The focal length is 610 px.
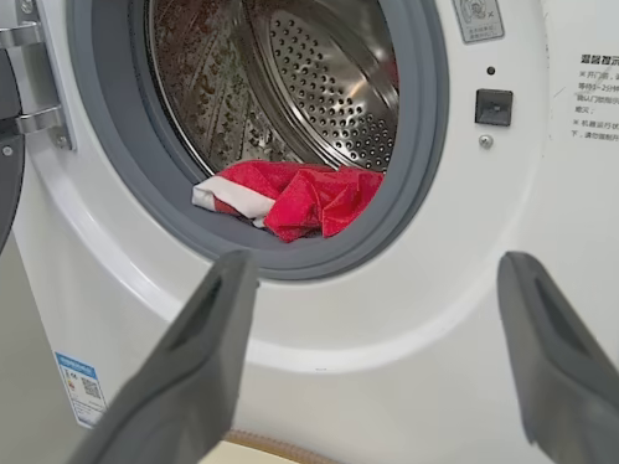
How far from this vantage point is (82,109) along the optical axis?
1.837 feet

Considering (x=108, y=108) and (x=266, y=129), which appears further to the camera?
(x=266, y=129)

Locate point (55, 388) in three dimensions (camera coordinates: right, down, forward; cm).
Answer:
(-35.9, 22.2, 89.3)

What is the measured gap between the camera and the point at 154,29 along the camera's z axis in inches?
23.28

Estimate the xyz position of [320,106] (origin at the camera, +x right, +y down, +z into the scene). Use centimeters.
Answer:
(1.5, -18.1, 86.7)

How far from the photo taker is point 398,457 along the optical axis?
51.0cm

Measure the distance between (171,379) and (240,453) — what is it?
21.22 inches

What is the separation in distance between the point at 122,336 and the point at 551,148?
477 mm

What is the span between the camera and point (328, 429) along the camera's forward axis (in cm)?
54.0

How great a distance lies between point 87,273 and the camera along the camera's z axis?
2.054ft

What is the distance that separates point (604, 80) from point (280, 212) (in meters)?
0.31

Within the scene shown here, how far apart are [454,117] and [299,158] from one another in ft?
1.68

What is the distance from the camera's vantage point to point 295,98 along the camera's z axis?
34.79 inches

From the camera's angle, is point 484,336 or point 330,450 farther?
point 330,450

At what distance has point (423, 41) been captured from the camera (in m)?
0.37

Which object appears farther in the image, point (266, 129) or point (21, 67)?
point (266, 129)

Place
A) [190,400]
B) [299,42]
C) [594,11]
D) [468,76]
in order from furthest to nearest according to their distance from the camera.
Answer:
[299,42]
[468,76]
[594,11]
[190,400]

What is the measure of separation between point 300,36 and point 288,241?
399mm

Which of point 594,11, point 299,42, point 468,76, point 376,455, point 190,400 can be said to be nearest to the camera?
point 190,400

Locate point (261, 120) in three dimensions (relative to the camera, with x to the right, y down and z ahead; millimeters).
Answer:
(-69, -158, 865)

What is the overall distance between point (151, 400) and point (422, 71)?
0.33 m

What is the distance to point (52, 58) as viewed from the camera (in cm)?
54.7

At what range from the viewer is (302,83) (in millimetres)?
868
